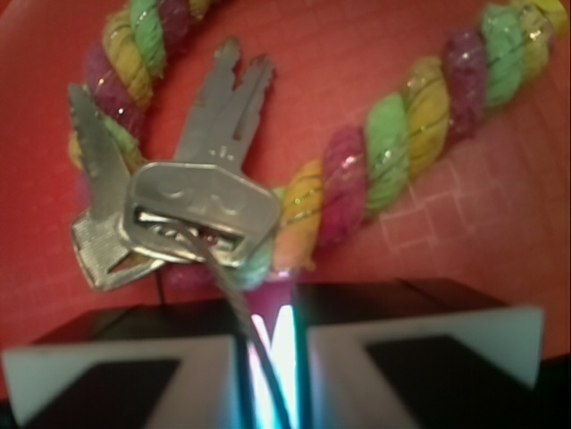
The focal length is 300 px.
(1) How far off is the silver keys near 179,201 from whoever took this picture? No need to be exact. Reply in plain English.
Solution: Roughly 2 in from the viewpoint.
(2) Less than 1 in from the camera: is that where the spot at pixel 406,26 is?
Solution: nope
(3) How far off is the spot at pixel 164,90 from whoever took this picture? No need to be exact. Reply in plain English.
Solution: Looks like 3 in.
